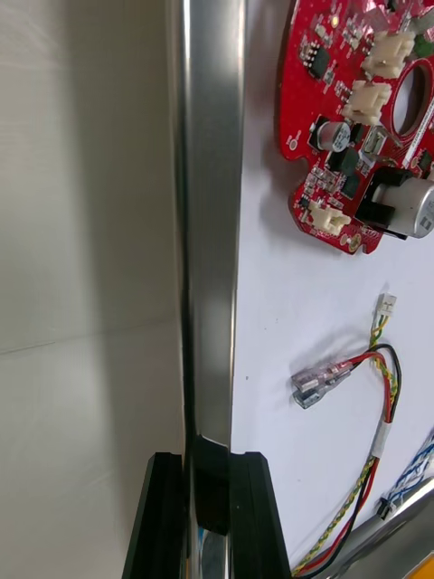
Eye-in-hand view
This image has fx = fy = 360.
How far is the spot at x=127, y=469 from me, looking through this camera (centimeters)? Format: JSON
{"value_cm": 14}
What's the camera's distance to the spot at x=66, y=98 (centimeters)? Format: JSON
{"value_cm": 8}
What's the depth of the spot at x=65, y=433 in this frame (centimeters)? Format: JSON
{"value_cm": 12}
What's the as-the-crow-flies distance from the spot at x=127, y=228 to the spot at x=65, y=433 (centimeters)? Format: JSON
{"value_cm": 7}
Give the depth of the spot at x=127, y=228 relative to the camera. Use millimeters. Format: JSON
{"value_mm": 104}
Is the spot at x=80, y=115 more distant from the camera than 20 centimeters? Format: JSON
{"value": false}
